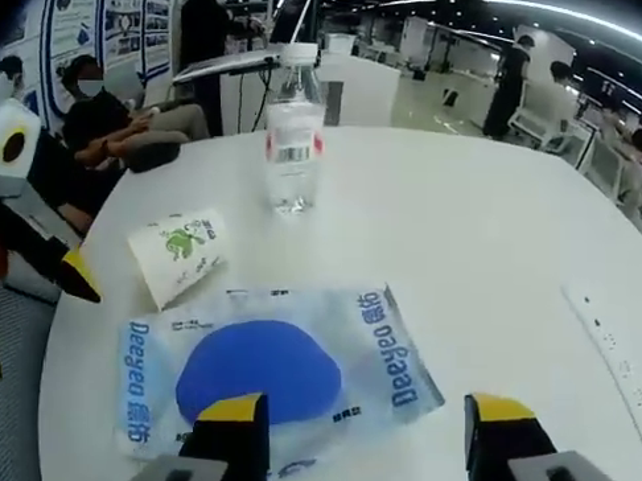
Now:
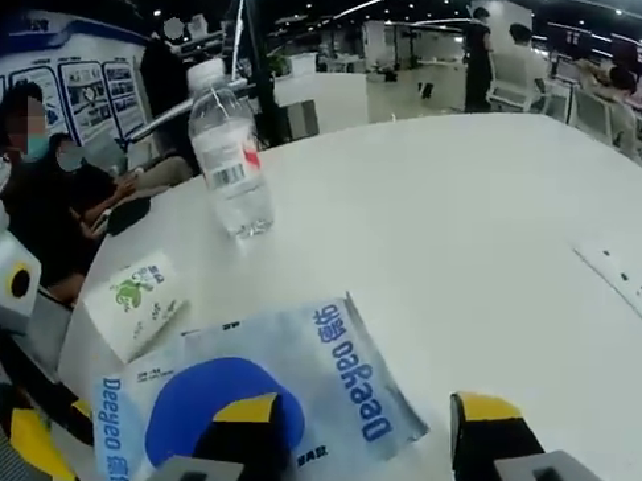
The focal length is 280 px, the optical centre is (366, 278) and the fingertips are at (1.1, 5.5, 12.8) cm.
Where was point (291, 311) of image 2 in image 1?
[336, 290]
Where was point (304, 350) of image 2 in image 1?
[348, 326]
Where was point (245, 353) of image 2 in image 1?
[292, 319]
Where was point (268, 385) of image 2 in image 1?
[313, 351]
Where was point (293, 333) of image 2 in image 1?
[338, 310]
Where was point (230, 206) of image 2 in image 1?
[283, 181]
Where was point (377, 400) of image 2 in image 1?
[408, 375]
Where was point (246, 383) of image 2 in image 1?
[291, 347]
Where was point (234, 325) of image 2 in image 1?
[282, 293]
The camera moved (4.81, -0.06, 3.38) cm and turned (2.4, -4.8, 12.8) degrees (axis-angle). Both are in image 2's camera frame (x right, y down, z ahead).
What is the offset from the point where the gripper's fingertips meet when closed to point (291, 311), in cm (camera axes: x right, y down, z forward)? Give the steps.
Match in image 1: (336, 290)
Lens distortion: small
With the camera's turn undone = (336, 290) rotated by (-2.4, 4.8, -12.8) degrees = (364, 305)
Disparity in x = 364 − 291 = 73 px
Pixels from centre = 364 − 366 = -2 px
Depth = (focal length × move right − pixels from centre × move ahead) / disparity = (280 × 4.81 − (-2) × 3.38) / 73 = (1346.8 − (-6.76)) / 73 = 1353.56 / 73 = 18.5 cm
Right of the camera ≈ -5.2 cm
Down from the camera ≈ 2.2 cm
Offset = (right, down, depth) − fingertips = (-5.2, 2.2, 18.5) − (1.1, 5.5, 12.8) = (-6.3, -3.3, 5.7) cm
Between the fingers? no
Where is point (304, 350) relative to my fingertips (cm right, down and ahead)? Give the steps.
Match in image 1: (348, 326)
Lens distortion: small
With the camera's turn undone = (348, 326) rotated by (-2.4, 4.8, -12.8) degrees = (384, 338)
Disparity in x = 384 − 304 = 80 px
Pixels from centre = 384 − 366 = 18 px
Depth = (focal length × move right − pixels from centre × move ahead) / disparity = (280 × 4.81 − 18 × 3.38) / 80 = (1346.8 − 60.84) / 80 = 1285.96 / 80 = 16.1 cm
Right of the camera ≈ -3.7 cm
Down from the camera ≈ 4.3 cm
Offset = (right, down, depth) − fingertips = (-3.7, 4.3, 16.1) − (1.1, 5.5, 12.8) = (-4.8, -1.2, 3.3) cm
Between the fingers? no
